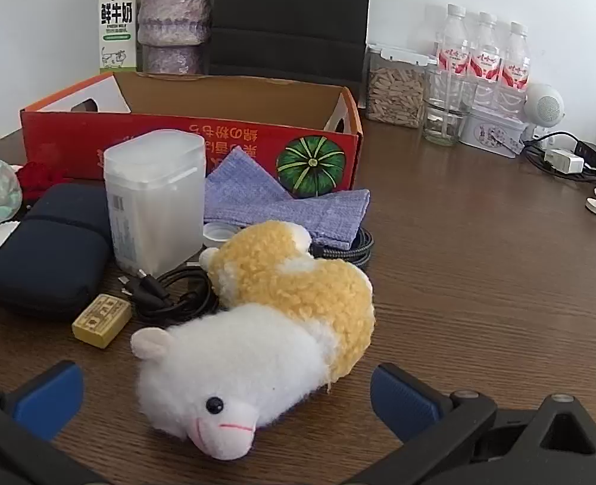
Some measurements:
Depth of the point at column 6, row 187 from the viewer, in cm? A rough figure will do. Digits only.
28
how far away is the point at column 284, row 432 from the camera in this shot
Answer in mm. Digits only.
194
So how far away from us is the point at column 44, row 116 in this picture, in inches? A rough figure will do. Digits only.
14
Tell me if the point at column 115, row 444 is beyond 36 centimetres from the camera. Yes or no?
no
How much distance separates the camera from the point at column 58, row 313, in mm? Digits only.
220
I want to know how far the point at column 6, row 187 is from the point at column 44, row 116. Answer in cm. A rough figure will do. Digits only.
11
